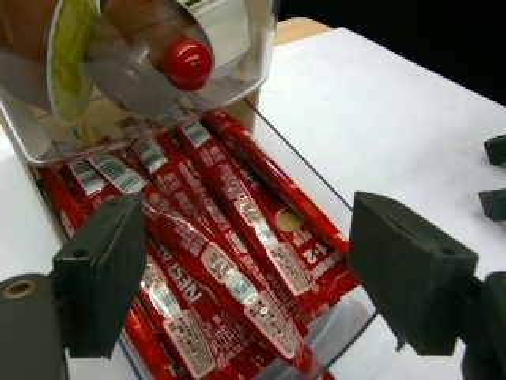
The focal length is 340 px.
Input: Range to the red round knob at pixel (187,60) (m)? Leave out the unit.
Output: 0.115
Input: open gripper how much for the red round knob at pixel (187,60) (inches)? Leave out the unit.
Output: 0.6
